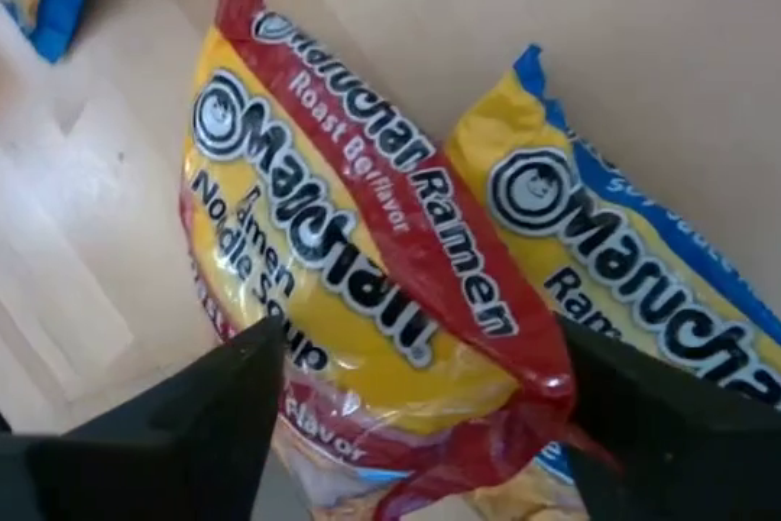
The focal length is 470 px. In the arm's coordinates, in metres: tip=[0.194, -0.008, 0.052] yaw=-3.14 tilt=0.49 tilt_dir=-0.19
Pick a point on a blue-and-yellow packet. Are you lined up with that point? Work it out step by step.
Blue-and-yellow packet: pixel (619, 290)
Where the gripper would land: (405, 342)
Gap right in the picture: about 0.043 m
Gap up in the picture: about 0.010 m
Picture right, in the arm's axes = (cos(yaw), sin(yaw)) = (cos(-3.14), sin(-3.14)) = (-1.000, -0.002)
Picture up, in the arm's axes = (-sin(yaw), cos(yaw)) = (0.002, -1.000)
Move = gap right * picture right + gap up * picture up = 0.043 * (-1.000, -0.002) + 0.010 * (0.002, -1.000) = (-0.043, -0.010) m
Target = tip + move = (0.194, -0.008) + (-0.043, -0.010) = (0.151, -0.018) m
Length of the move = sqrt((-0.043)^2 + (-0.010)^2) = 0.044 m
Lined up (within 0.02 m)? 0.044 >= 0.02, so no
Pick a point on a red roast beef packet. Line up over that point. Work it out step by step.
Red roast beef packet: pixel (373, 319)
Where the gripper would land: (405, 342)
Gap right in the picture: about -0.003 m
Gap up in the picture: about 0.009 m
Picture right, in the arm's axes = (cos(yaw), sin(yaw)) = (cos(-3.14), sin(-3.14)) = (-1.000, -0.002)
Picture up, in the arm's axes = (-sin(yaw), cos(yaw)) = (0.002, -1.000)
Move = gap right * picture right + gap up * picture up = -0.003 * (-1.000, -0.002) + 0.009 * (0.002, -1.000) = (0.003, -0.009) m
Target = tip + move = (0.194, -0.008) + (0.003, -0.009) = (0.197, -0.017) m
Length of the move = sqrt(0.003^2 + (-0.009)^2) = 0.009 m
Lined up already (within 0.02 m)? 0.009 < 0.02, so yes
